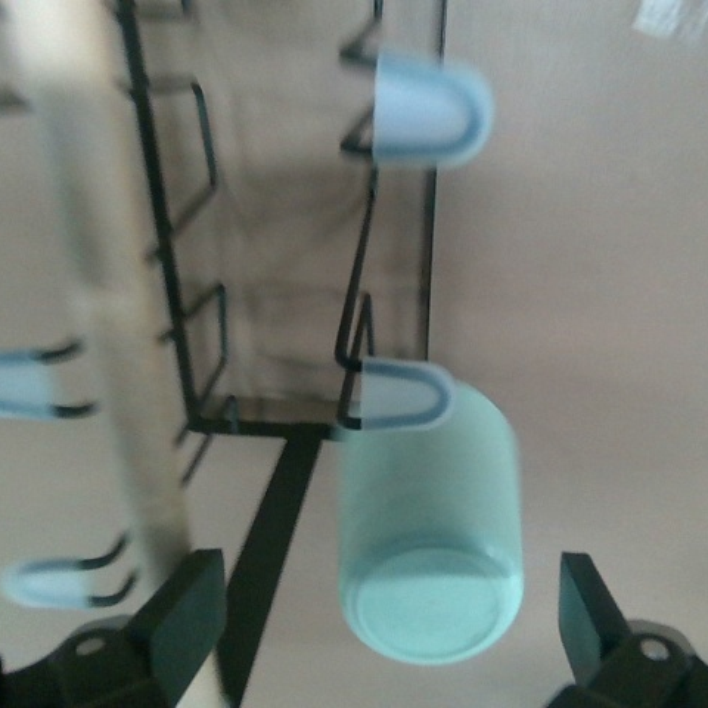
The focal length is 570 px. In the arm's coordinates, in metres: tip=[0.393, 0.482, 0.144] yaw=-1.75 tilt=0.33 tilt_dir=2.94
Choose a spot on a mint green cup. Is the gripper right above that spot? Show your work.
Mint green cup: at (432, 533)
Spot straight below the gripper: (412, 346)
Gap right in the image ≈ 0.010 m
Gap up in the image ≈ -0.022 m
Image right, in the arm's axes = (cos(yaw), sin(yaw)) = (cos(-1.75), sin(-1.75)) = (-0.178, -0.984)
Image up, in the arm's axes = (-sin(yaw), cos(yaw)) = (0.984, -0.178)
Move = gap right × image right + gap up × image up = 0.010 × (-0.178, -0.984) + (-0.022) × (0.984, -0.178) = (-0.023, -0.006) m
New position = tip + move = (0.393, 0.482) + (-0.023, -0.006) = (0.370, 0.476) m
Length of the move = √((-0.023)² + (-0.006)²) = 0.024 m
Lined up (within 0.02 m)? 0.024 ≥ 0.02, so no
